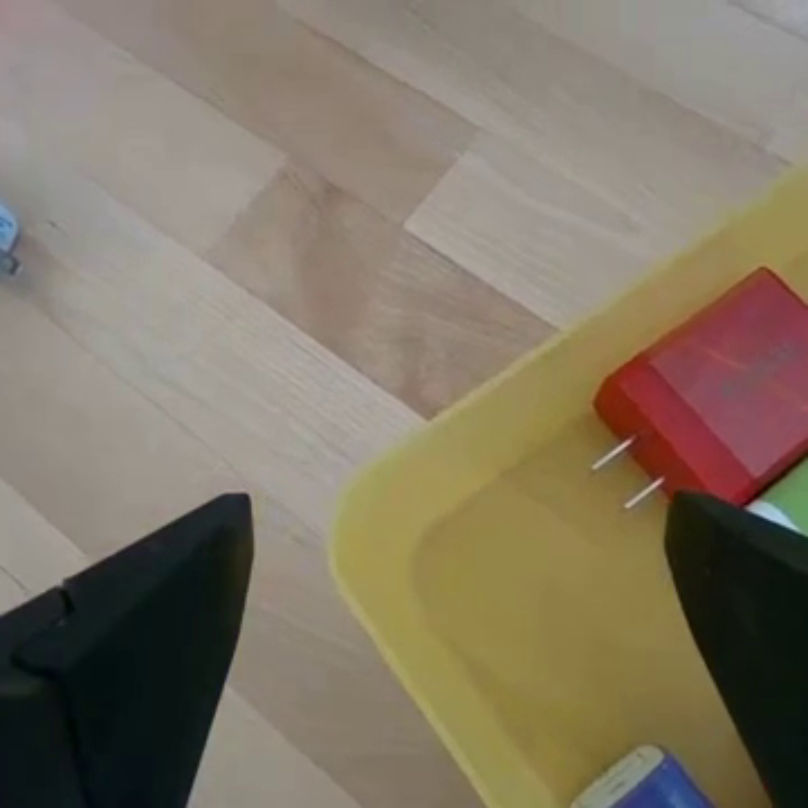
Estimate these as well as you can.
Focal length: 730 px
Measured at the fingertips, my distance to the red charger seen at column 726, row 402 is 10.4 cm.
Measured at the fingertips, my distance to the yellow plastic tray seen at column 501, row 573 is 10.0 cm.
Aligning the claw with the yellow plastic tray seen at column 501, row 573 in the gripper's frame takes 1.6 cm right and 6.0 cm down.
